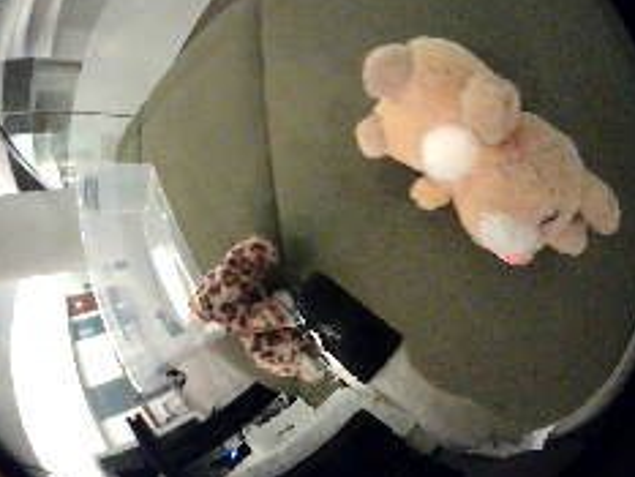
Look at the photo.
far object the surface at (x=453, y=102) vs the surface at (x=415, y=282): The surface at (x=415, y=282).
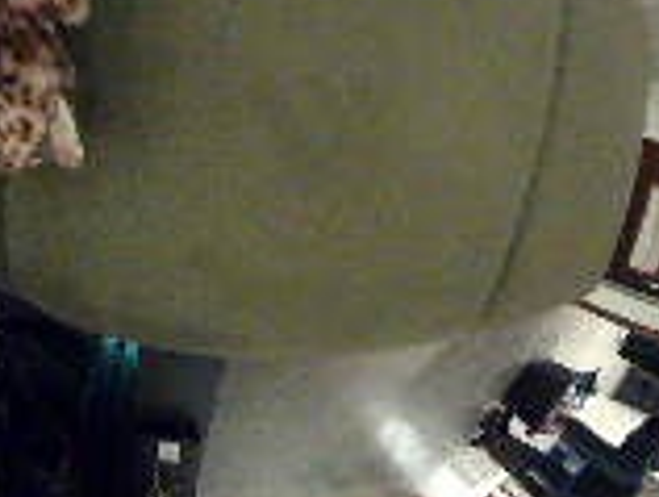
far object the surface at (x=106, y=156) vs the surface at (x=515, y=131): The surface at (x=515, y=131).
